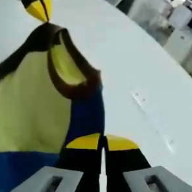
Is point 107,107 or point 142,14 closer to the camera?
point 107,107

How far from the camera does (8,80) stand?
32.7cm

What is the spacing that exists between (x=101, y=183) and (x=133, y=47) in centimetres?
70.8

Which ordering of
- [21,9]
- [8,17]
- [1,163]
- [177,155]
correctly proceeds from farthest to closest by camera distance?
[21,9] > [8,17] > [177,155] > [1,163]

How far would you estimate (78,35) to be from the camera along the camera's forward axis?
2.079 ft

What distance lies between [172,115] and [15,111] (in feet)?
1.84

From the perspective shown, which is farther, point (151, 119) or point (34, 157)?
point (151, 119)

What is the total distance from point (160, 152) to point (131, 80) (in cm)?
31.1

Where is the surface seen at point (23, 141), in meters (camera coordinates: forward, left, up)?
(0.274, 0.164, -0.110)

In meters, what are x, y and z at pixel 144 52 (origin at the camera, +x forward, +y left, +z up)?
(0.765, -0.296, 0.259)

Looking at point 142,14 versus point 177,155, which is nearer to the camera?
point 177,155

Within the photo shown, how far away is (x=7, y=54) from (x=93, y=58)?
349 mm

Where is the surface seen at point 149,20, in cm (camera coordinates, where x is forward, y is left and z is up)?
(267.3, -124.3, 172.2)

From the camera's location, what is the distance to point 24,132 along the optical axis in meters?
0.28

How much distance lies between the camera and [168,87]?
2.035ft

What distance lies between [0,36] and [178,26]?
2421 mm

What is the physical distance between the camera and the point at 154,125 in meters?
0.46

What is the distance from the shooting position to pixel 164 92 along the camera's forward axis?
58.7 cm

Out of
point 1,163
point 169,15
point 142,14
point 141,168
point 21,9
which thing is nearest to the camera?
point 141,168

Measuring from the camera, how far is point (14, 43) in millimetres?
459

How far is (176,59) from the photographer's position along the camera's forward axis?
200.1cm

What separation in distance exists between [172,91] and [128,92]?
0.28 metres

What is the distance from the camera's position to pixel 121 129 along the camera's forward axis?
408 millimetres
